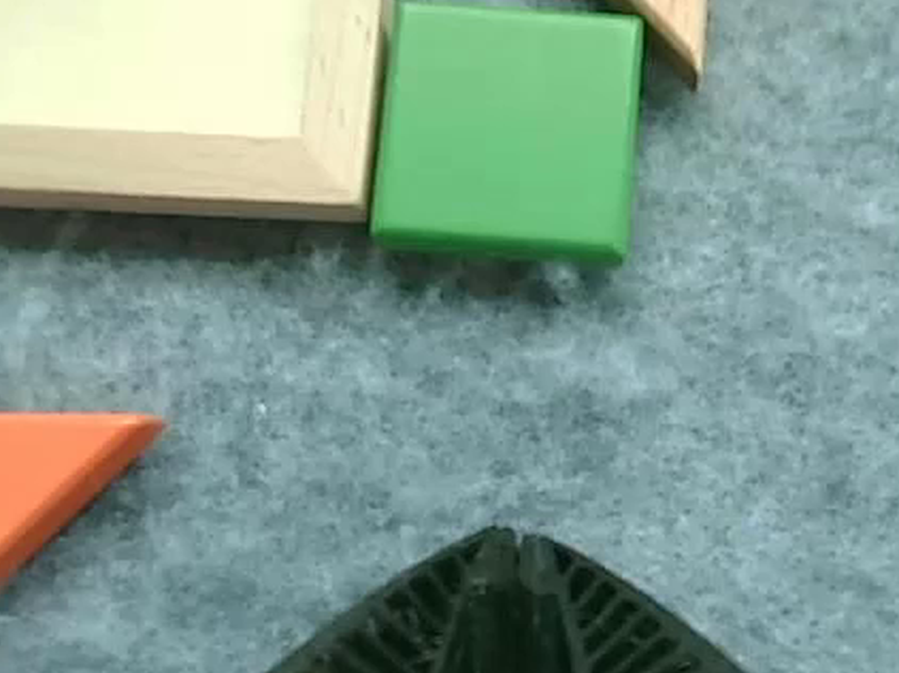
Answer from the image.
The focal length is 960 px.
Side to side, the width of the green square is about 35mm.
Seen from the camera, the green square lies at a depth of 132mm.
